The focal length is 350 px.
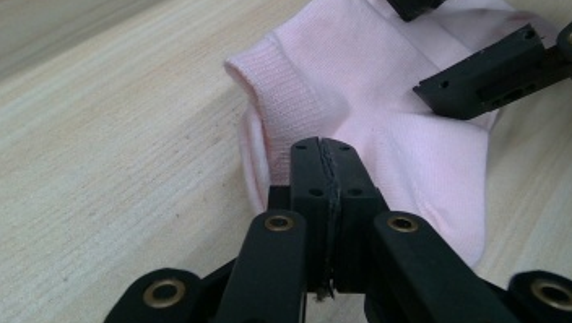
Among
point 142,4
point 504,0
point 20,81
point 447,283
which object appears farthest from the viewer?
point 504,0

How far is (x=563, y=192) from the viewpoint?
133 millimetres

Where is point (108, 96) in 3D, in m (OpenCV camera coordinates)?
(-0.065, -0.024, 0.129)

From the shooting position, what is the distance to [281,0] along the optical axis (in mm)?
164

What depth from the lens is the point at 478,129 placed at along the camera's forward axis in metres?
0.135

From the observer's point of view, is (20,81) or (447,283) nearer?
(447,283)

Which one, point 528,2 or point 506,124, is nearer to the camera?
point 506,124

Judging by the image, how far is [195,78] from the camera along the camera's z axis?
13.7 centimetres

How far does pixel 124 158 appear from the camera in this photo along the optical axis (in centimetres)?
11.8

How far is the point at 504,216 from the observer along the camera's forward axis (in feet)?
0.410

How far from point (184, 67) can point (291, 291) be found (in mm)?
113

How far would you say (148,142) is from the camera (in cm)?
12.2

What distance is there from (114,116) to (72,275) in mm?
54

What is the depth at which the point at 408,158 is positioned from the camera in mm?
108

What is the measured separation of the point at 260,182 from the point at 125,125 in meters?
0.057

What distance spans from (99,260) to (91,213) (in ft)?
0.050

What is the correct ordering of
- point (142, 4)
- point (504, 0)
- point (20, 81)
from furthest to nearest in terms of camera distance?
1. point (504, 0)
2. point (142, 4)
3. point (20, 81)

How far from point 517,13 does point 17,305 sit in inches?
9.31

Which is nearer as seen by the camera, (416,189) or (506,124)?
(416,189)

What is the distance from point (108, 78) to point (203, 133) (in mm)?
44

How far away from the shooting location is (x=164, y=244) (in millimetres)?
107

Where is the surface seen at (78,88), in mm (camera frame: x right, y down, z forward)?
(-76, -27, 129)

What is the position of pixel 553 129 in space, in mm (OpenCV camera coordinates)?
(114, -14, 148)
